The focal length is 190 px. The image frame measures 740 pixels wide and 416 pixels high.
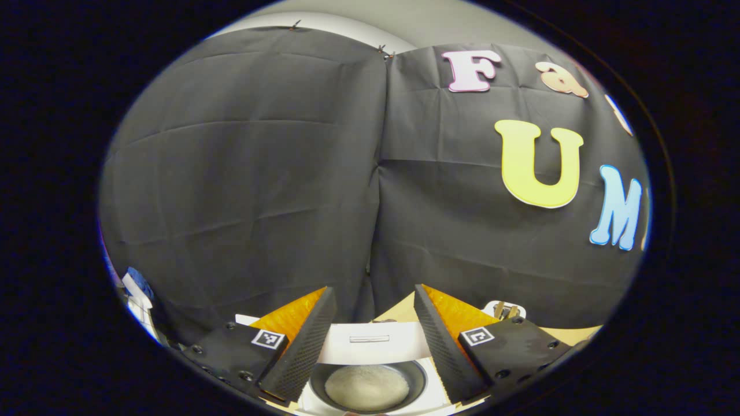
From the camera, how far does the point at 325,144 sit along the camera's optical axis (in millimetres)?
618

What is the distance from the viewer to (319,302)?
11.5cm

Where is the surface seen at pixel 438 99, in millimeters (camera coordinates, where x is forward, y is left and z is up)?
(553, -260, 492)

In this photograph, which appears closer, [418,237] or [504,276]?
[504,276]

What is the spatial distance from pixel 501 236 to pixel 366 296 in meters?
0.721

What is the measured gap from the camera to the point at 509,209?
0.463 meters

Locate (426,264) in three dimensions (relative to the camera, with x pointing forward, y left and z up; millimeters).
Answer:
(688, -224, -241)

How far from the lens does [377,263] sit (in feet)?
2.806

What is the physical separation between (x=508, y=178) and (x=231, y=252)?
0.949 m

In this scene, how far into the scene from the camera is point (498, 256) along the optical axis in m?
0.498

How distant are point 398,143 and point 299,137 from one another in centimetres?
38.6

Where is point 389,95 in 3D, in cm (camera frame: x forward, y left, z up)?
(68.5, -8.4, 60.0)

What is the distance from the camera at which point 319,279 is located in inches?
28.06

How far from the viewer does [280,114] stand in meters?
0.499

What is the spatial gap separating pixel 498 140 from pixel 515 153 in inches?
3.26

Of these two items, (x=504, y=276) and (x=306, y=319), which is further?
(x=504, y=276)

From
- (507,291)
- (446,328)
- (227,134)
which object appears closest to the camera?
(446,328)

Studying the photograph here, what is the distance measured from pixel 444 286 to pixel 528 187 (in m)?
0.523

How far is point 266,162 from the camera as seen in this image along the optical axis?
0.520 meters

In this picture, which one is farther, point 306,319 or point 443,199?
point 443,199

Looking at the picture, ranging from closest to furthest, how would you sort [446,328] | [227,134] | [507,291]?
1. [446,328]
2. [227,134]
3. [507,291]

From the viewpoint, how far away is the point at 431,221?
2.144ft

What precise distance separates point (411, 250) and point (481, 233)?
0.972ft
